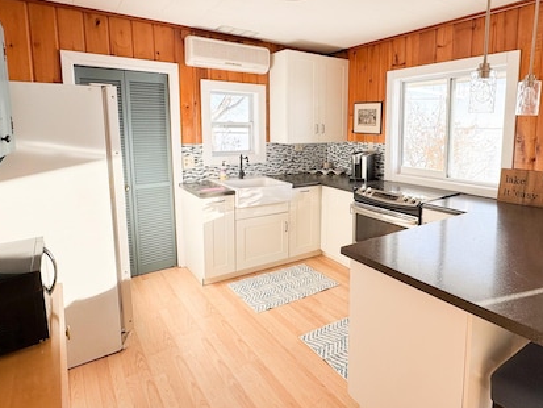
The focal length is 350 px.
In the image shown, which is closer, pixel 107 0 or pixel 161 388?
pixel 161 388

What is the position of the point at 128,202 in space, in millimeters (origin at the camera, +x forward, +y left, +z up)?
(3297, 1243, 45)

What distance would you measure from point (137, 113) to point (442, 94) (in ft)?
9.12

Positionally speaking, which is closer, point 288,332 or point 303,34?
point 288,332

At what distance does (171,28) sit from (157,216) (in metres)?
1.75

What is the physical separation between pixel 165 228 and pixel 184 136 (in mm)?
912

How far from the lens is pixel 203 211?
3.14 m

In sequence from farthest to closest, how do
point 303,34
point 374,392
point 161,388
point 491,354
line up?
point 303,34
point 161,388
point 374,392
point 491,354

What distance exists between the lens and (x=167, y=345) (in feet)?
8.27

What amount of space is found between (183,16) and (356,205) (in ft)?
7.21

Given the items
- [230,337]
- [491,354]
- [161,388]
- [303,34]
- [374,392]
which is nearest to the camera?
[491,354]

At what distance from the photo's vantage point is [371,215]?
9.60 ft

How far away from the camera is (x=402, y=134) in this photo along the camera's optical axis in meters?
3.34

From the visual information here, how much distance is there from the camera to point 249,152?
3823mm

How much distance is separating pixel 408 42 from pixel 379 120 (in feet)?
2.66

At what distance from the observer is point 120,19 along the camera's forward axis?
2.93 metres

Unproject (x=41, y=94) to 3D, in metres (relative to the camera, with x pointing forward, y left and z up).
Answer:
(2.02, 1.24, 0.62)

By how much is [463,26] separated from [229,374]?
307 cm

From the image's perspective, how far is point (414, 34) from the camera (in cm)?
295

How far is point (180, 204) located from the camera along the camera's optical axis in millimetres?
3528

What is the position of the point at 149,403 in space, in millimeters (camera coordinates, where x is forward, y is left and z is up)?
(2063, 620, -1034)

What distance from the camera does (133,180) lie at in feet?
10.8

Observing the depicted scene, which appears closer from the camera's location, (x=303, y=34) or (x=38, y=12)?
(x=38, y=12)
